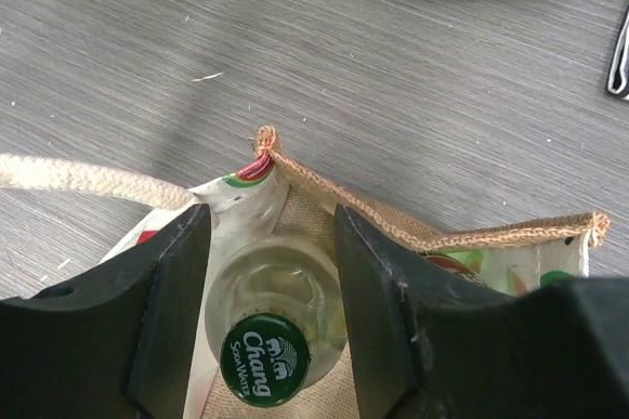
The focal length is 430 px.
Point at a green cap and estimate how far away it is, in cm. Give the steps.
Pixel: (264, 354)
Edges: (233, 327), (297, 392)
Size in the image = sqrt((297 - 233)^2 + (392 - 327)^2) = 91 px
True size: about 2.7 cm
Distance = focal length * true size / size in the image = 430 * 2.7 / 91 = 12.8 cm
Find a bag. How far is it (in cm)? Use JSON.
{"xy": [266, 205], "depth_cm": 18.4}
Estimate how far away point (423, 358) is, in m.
0.061
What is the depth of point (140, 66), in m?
0.338
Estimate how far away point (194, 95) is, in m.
0.329
